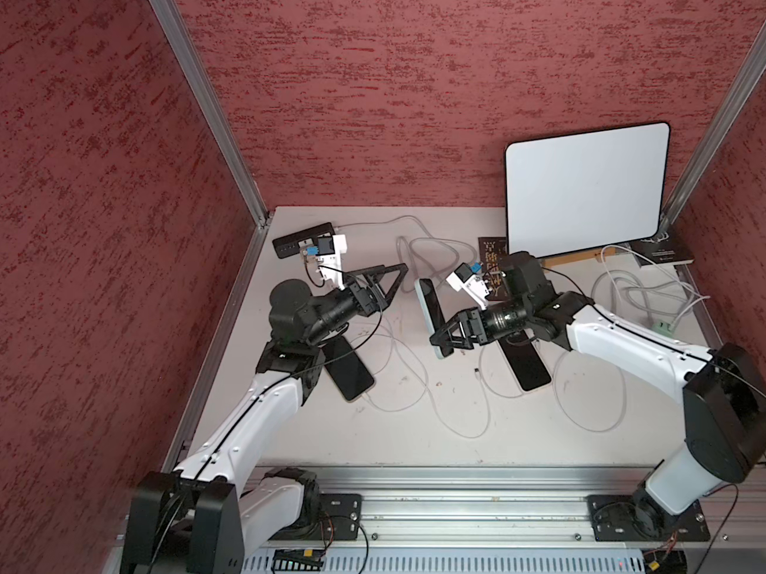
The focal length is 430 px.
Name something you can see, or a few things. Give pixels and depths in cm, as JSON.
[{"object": "small black booklet", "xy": [667, 248], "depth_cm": 115.1}]
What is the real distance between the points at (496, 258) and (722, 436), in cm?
71.5
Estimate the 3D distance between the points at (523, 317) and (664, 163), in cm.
62.3
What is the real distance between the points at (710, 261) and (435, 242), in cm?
71.0
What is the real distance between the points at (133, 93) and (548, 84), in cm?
82.1
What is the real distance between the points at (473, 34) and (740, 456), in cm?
82.6
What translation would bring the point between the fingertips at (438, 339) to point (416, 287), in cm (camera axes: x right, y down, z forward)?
-3.7, -9.7, -1.8
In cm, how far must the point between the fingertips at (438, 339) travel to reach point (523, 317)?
16.7
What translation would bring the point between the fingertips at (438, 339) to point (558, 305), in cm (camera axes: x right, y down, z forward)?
18.4, -7.8, -12.9
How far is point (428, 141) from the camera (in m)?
1.08
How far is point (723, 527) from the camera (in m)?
0.73
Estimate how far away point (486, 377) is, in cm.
92.7
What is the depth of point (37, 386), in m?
0.59
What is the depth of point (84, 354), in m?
0.66
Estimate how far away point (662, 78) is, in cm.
95.5
